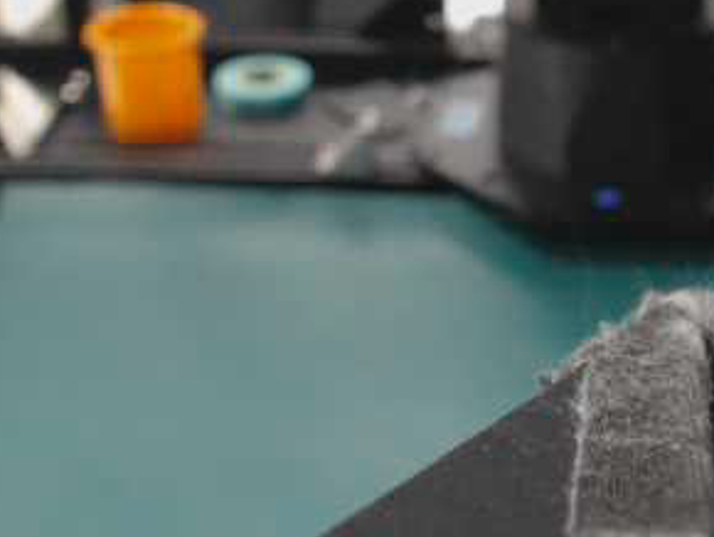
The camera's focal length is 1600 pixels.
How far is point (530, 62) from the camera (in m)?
0.740
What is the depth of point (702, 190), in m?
0.755
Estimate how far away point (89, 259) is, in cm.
74.8
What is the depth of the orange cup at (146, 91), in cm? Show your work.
Physical size ≈ 7.7 cm
Edges: (146, 3), (146, 144)
Size in the image = 144 - 3 = 141 px
Depth = focal length × physical size / size in the image = 1600 × 7.7 / 141 = 87.4 cm
